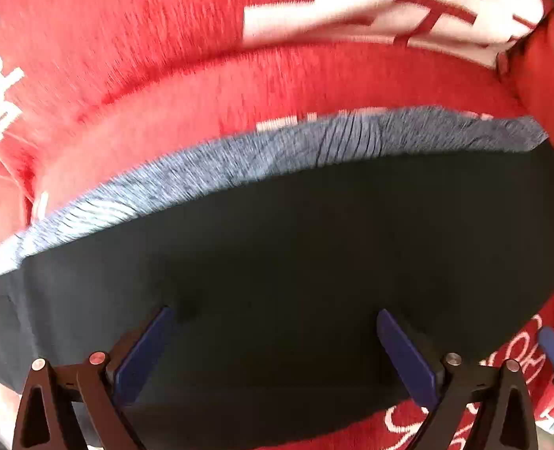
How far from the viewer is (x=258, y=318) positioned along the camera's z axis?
0.125 meters

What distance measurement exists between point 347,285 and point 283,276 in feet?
0.118

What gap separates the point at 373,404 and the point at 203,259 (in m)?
0.132

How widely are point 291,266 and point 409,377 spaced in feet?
0.274

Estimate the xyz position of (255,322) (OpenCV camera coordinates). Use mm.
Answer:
(-12, 53, 124)

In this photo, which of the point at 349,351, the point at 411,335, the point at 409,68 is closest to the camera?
the point at 411,335

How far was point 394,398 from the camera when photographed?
4.07 inches

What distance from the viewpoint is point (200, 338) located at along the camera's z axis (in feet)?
0.402

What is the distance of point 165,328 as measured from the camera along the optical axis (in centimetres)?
10.4

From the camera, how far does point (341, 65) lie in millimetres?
193

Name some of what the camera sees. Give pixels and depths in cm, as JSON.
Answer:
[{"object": "folded pants", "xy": [291, 282], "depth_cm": 13.0}]

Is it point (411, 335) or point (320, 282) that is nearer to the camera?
point (411, 335)

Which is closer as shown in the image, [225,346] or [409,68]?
[225,346]

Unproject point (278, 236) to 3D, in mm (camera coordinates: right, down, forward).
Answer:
(1, 7, 138)

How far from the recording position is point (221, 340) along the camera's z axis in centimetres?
12.2

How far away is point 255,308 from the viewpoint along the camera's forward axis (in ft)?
0.415

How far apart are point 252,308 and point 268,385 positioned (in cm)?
4.5

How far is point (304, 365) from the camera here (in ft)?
0.377
